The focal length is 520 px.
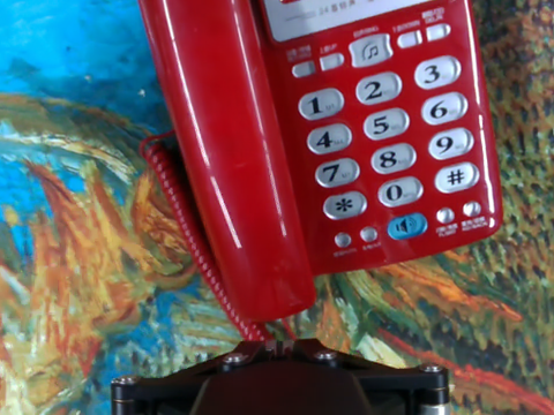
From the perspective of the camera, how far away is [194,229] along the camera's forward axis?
0.308m

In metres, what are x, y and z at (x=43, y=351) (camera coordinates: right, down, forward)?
(-0.146, 0.090, 0.328)

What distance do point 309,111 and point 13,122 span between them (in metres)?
0.189

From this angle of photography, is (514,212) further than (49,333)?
No

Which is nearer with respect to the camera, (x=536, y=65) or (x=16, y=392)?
(x=536, y=65)

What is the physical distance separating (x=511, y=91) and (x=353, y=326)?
16.6 cm

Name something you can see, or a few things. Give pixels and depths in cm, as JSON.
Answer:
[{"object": "telephone", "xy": [395, 127], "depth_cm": 27.1}]

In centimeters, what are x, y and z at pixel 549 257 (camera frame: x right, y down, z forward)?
(16.0, 2.9, 30.4)

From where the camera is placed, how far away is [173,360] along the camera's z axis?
1.055 ft

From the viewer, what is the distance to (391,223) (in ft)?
0.932

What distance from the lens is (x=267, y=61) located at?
26.8 centimetres

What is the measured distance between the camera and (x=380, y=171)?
27.7cm

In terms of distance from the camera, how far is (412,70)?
26.5cm

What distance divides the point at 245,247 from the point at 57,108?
15.6 cm

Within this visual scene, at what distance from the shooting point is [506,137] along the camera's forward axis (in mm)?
305

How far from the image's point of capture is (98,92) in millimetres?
323

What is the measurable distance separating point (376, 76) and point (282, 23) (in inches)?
2.15

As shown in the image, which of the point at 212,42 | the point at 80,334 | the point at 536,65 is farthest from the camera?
the point at 80,334
